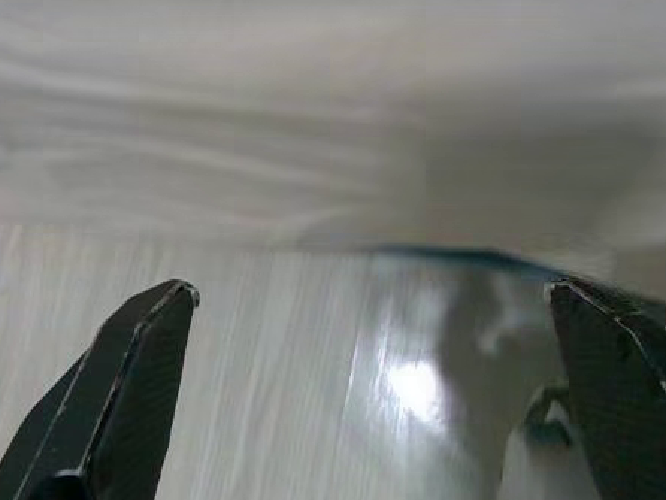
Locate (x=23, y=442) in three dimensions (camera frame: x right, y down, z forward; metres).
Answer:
(-0.035, 0.022, 0.070)

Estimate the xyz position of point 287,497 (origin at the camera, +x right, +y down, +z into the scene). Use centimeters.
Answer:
(-3.7, 20.0, 50.7)

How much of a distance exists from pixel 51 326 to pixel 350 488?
0.955 ft

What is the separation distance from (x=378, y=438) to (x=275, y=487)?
0.305ft

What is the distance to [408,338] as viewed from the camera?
529mm

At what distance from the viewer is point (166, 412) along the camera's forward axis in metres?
0.10

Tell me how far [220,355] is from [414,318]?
17.0 centimetres

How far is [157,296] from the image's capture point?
0.10 meters

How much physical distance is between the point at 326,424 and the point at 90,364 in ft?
1.49

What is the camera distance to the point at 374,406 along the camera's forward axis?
0.52 metres

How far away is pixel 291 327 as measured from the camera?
53.0 cm

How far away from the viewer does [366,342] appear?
0.53m

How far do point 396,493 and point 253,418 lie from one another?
13.1 cm

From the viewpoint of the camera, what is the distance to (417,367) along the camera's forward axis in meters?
0.52

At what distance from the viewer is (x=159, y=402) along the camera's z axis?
0.294ft

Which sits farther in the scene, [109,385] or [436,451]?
[436,451]

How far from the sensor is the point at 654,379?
0.08m

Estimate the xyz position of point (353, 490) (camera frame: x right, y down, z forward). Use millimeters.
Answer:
(16, 193, 502)
